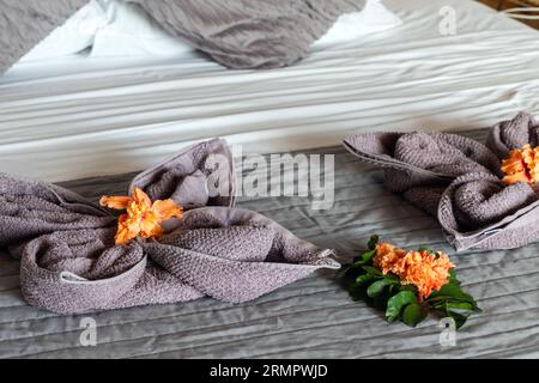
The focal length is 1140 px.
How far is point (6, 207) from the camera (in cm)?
167.7
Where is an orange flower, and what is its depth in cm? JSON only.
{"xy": [140, 216], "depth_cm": 163.7}
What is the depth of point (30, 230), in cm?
164.6
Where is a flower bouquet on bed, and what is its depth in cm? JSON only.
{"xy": [409, 284], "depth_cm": 156.9}
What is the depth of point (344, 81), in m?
2.39
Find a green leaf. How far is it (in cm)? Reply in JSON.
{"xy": [450, 293], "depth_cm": 157.0}
